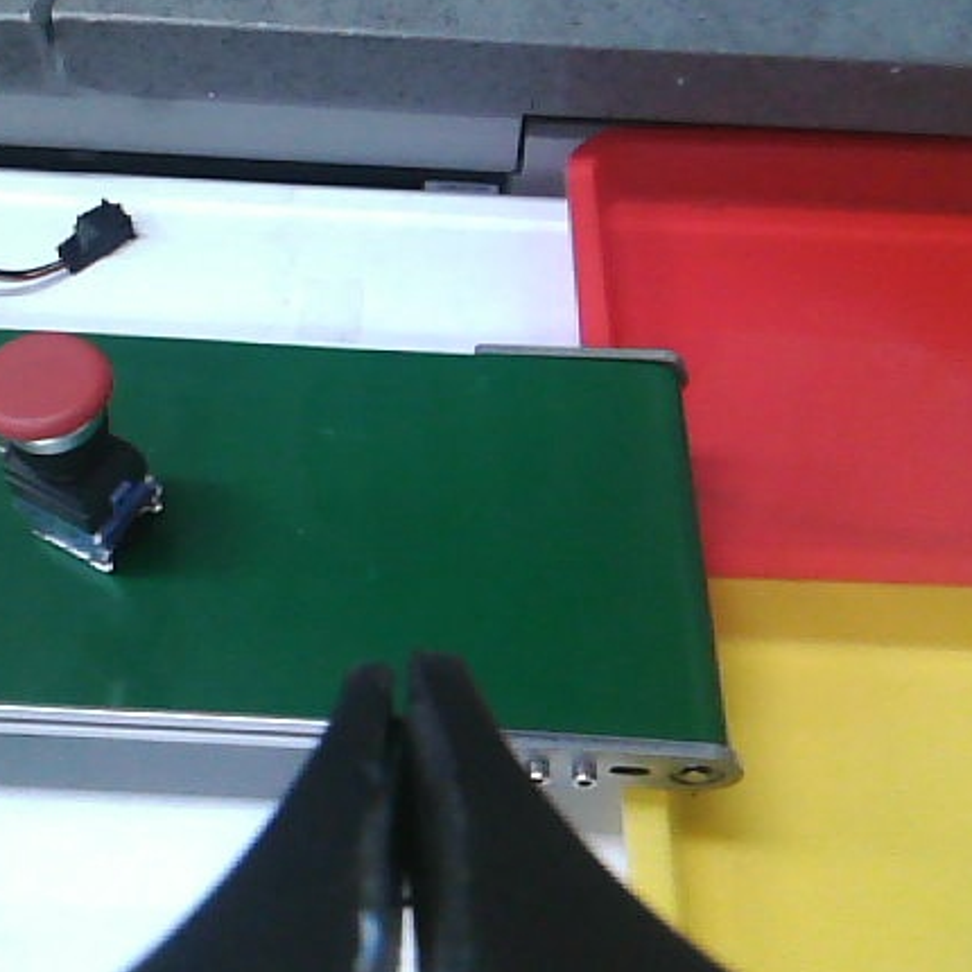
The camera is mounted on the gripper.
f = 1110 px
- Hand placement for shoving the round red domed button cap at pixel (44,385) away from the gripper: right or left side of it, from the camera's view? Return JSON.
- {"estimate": "right"}
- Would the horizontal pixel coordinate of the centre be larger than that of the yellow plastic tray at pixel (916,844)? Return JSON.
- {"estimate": "no"}
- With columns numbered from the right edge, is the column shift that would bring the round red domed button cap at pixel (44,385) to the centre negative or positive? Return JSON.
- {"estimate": "negative"}
